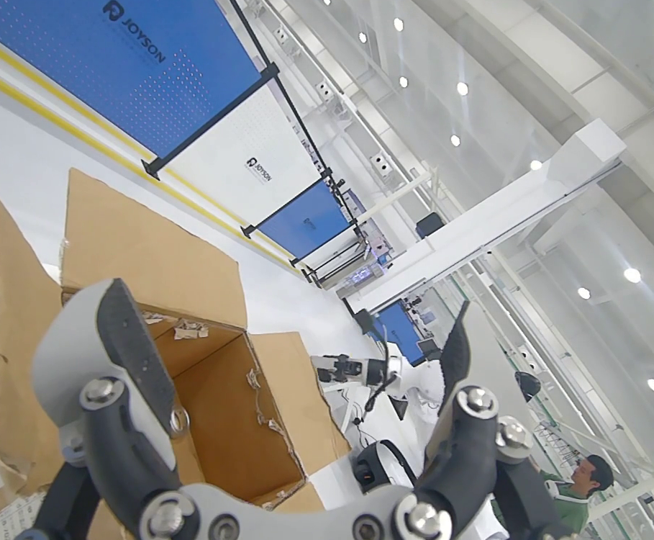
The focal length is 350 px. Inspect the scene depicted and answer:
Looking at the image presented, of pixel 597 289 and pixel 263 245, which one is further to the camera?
pixel 597 289

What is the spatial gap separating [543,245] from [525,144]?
6.618ft

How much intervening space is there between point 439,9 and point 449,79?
3.853 feet

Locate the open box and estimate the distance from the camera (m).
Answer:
[203, 370], 0.533 m

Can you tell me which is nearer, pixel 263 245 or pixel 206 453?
pixel 206 453

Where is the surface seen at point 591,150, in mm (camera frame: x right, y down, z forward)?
(3298, -1493, 4481)

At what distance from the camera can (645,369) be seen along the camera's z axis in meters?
5.886

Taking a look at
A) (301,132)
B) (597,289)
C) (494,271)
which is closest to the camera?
(301,132)

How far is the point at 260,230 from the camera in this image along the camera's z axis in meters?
3.983

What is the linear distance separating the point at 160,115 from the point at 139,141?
24.7cm

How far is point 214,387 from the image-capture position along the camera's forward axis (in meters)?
0.518

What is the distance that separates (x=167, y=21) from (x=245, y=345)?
2033mm

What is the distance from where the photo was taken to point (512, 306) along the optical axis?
7.350 metres

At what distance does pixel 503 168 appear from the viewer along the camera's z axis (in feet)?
21.303

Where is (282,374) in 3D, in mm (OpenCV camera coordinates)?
(-70, 167, 538)

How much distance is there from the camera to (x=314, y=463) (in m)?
0.474

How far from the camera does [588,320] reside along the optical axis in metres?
6.596

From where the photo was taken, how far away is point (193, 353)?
1.652ft
